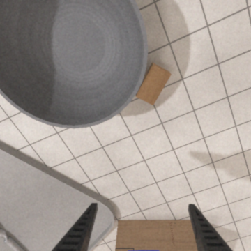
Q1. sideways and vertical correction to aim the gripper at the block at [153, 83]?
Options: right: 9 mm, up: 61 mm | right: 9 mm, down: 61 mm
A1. right: 9 mm, up: 61 mm

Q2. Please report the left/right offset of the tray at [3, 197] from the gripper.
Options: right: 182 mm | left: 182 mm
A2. left: 182 mm

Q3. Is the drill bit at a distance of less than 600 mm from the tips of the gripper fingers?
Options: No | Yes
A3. Yes

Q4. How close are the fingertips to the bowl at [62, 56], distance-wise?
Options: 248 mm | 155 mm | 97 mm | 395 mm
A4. 155 mm

